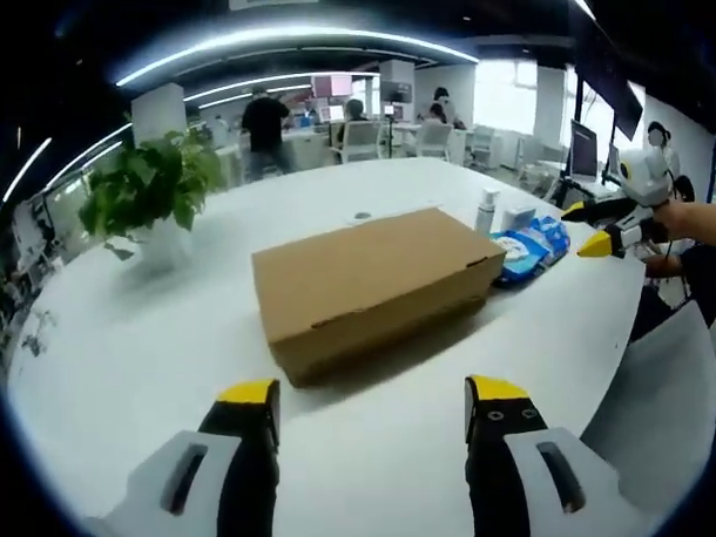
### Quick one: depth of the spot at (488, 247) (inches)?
11.4

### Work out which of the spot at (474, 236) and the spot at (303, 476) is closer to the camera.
spot at (303, 476)

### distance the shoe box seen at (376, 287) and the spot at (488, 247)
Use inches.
6.5

